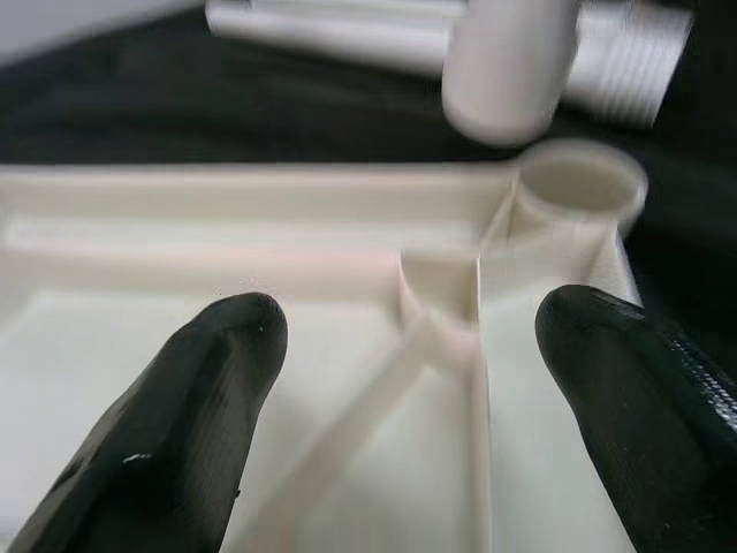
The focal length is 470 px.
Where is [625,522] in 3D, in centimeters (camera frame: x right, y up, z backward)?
(4.0, -3.8, -7.3)

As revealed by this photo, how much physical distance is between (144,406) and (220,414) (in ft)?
0.04

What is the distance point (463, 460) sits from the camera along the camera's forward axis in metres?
0.15

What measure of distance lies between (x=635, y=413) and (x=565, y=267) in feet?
0.46

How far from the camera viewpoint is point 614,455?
7.6 centimetres

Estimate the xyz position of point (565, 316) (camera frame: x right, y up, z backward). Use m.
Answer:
(0.036, -0.007, -0.088)

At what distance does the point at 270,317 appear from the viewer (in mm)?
92

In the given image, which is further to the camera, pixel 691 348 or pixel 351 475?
pixel 351 475

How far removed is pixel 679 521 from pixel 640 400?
1.6 centimetres

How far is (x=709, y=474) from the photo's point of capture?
0.186 ft

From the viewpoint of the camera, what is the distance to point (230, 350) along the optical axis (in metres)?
0.07

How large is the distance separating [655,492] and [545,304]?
4.1cm

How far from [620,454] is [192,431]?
64 mm

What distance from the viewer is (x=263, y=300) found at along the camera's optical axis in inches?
3.78

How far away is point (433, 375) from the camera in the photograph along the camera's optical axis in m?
0.18

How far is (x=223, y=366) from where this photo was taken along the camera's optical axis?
0.229ft

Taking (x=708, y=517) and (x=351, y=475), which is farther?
(x=351, y=475)

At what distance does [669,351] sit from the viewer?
66mm

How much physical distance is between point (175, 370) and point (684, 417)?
0.07m

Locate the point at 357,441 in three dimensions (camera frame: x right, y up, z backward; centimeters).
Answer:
(-0.5, -5.6, -16.0)

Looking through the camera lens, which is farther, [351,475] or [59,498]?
[351,475]
